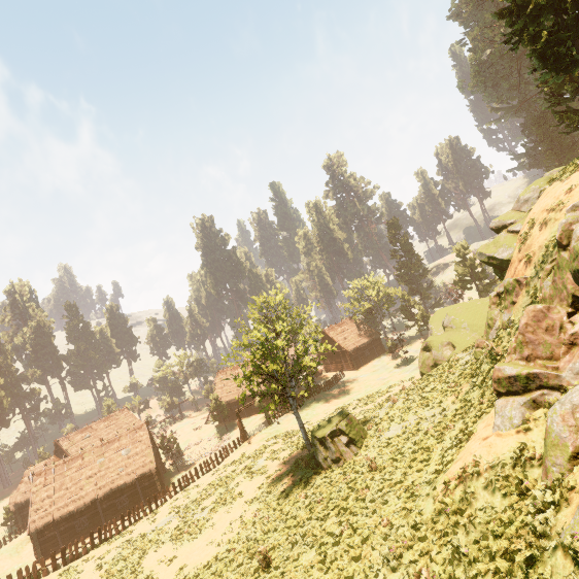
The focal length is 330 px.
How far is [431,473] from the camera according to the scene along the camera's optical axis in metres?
14.1

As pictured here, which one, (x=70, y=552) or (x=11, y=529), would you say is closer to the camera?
(x=70, y=552)

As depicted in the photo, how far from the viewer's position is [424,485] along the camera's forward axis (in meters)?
13.3

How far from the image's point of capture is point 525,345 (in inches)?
475

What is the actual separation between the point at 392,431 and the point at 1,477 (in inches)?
3174

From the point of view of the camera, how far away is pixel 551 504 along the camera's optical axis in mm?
7354

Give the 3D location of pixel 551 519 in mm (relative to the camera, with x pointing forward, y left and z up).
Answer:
(7045, -5373, -4690)

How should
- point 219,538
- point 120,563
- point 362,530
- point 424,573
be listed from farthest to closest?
point 120,563
point 219,538
point 362,530
point 424,573

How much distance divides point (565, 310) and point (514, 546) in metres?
7.80

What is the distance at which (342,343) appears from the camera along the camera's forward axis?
57.3m

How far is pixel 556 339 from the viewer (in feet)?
37.2

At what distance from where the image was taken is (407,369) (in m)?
40.7

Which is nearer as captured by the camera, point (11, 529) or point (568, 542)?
point (568, 542)

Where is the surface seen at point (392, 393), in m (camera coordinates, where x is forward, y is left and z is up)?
(34.03, -10.39, -10.37)

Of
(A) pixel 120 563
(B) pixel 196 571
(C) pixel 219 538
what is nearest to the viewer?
(B) pixel 196 571

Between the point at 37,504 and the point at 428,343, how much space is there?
4317 cm

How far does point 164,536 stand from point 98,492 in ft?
53.4

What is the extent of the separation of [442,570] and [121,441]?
41.4 meters

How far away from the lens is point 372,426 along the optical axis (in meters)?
23.1

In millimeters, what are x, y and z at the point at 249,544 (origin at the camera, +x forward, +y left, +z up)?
(18484, 2137, -13695)

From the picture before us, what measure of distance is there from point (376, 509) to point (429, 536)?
3512mm

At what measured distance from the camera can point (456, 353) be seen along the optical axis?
26575mm
